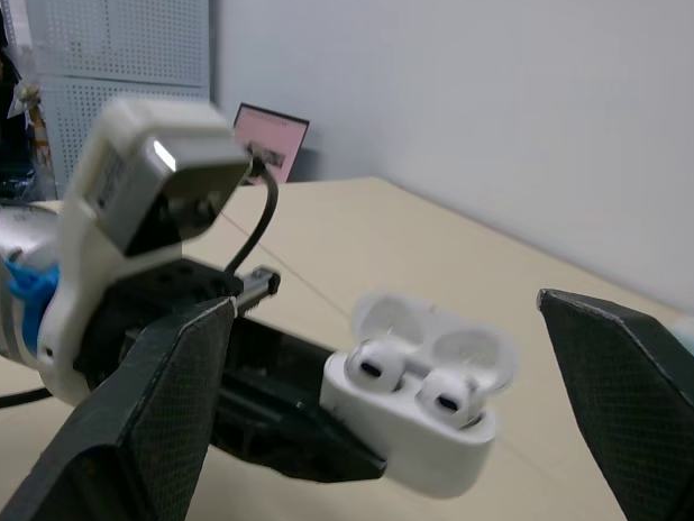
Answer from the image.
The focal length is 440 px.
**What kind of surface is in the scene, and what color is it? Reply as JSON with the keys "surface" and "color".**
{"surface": "table", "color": "beige"}

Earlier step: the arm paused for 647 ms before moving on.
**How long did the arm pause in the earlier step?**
647 ms

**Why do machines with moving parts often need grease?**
Grease reduces friction and wear between the moving parts.

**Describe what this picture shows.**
A robot arm with a black gripper holds an open white earbud case with two earbuds in it, seen between the open dark jaws of the camera's own gripper.

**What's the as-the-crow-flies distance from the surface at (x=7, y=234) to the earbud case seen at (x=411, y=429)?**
About 167 mm

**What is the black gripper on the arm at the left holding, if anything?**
An open white earbud case

